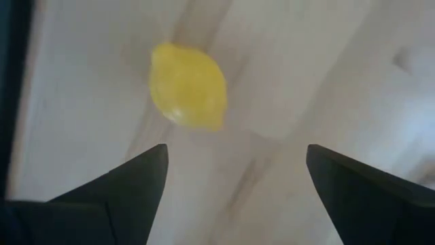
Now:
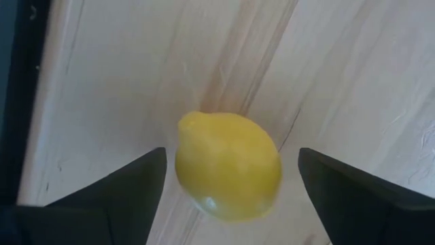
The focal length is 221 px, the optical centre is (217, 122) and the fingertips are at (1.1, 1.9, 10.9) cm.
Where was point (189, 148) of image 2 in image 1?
[161, 72]
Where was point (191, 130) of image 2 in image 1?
[162, 60]
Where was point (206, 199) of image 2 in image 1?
[173, 112]
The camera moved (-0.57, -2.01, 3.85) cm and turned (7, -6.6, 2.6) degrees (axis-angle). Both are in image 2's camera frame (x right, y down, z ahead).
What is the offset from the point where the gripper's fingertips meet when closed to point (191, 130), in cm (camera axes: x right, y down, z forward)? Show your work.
Same point in image 1: (162, 60)
Lens distortion: small
Corrected for the turn = (162, 60) rotated by (-7, 6.6, -2.6) degrees = (187, 91)
Shift in y = 91 − 130 = -39 px
Pixels from centre = 91 − 122 = -31 px
Depth = (focal length × move down − pixels from centre × move ahead) / shift = (221 × (-2.01) − (-31) × 3.85) / (-39) = (-444.21 − (-119.35)) / (-39) = -324.86 / (-39) = 8.3 cm
Right of the camera = (x − centre x) × depth / focal length = (191 − 217) × 8.3 / 221 = -1.0 cm
Down from the camera = (y − centre y) × depth / focal length = (130 − 122) × 8.3 / 221 = 0.3 cm
From the fingertips = (right, down, depth) − fingertips = (-1.0, 0.3, 8.3) − (1.1, 1.9, 10.9) = (-2.1, -1.6, -2.6) cm
Is that point where the fingertips would close? no
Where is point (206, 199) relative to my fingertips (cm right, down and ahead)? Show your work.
Same point in image 1: (173, 112)
Lens distortion: small
Corrected for the turn = (173, 112) rotated by (-7, 6.6, -2.6) degrees = (199, 140)
Shift in y = 140 − 199 = -59 px
Pixels from centre = 140 − 122 = 18 px
Depth = (focal length × move down − pixels from centre × move ahead) / shift = (221 × (-2.01) − 18 × 3.85) / (-59) = (-444.21 − 69.3) / (-59) = -513.51 / (-59) = 8.7 cm
Right of the camera = (x − centre x) × depth / focal length = (206 − 217) × 8.7 / 221 = -0.4 cm
Down from the camera = (y − centre y) × depth / focal length = (199 − 122) × 8.7 / 221 = 3.0 cm
From the fingertips = (right, down, depth) − fingertips = (-0.4, 3.0, 8.7) − (1.1, 1.9, 10.9) = (-1.5, 1.1, -2.2) cm
Is that point where the fingertips would close? maybe
